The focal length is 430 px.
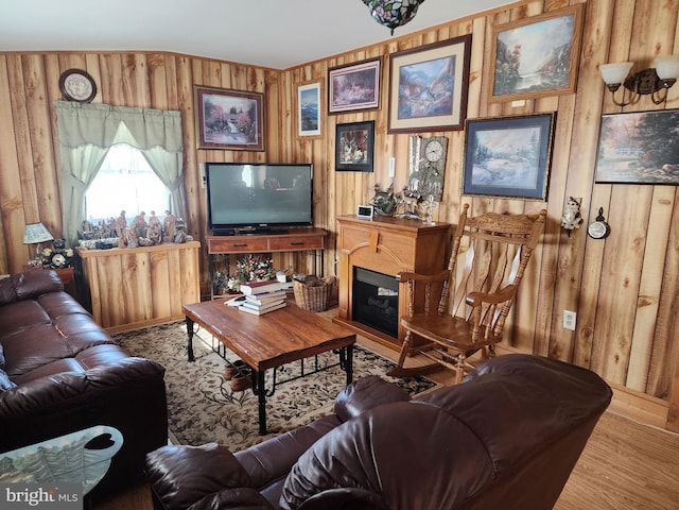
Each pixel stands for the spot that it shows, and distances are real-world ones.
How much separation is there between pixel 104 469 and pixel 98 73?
3722 mm

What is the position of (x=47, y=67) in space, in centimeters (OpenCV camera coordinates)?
(-254, -163, 377)

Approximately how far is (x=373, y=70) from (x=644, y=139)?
2.35 metres

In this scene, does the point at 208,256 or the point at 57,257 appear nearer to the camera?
the point at 57,257

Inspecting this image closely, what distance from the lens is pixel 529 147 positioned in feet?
9.59

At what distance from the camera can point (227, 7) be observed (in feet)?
9.98

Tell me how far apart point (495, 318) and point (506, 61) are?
176cm

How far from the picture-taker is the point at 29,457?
150cm

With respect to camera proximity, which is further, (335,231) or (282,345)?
(335,231)

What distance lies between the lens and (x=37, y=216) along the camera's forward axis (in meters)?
3.87

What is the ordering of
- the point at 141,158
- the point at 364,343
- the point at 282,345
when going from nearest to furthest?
the point at 282,345, the point at 364,343, the point at 141,158

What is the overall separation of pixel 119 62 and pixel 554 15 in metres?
3.69

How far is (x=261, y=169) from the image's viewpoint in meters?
4.55

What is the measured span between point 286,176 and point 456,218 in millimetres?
1984

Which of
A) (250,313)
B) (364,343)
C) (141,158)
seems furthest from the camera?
(141,158)

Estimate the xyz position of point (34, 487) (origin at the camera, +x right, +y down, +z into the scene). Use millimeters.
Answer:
(-918, 697, 1305)

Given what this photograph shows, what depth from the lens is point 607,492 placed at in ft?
6.53

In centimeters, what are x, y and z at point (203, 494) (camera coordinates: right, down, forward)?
(-33, 58, 105)

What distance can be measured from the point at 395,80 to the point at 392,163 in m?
0.71

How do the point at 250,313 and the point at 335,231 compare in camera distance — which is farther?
the point at 335,231

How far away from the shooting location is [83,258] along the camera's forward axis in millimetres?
3688

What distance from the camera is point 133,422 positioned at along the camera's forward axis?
1.84m

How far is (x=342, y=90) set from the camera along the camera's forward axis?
4.37m
